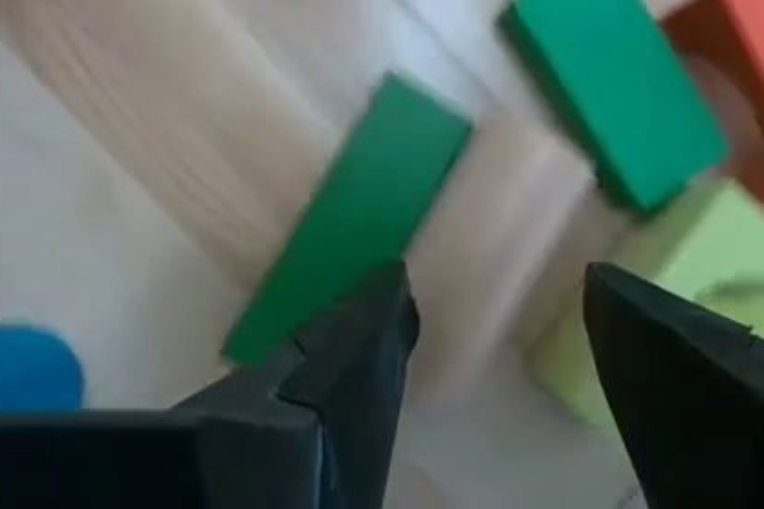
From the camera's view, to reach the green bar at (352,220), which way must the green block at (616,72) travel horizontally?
left
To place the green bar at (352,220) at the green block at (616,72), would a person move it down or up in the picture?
up
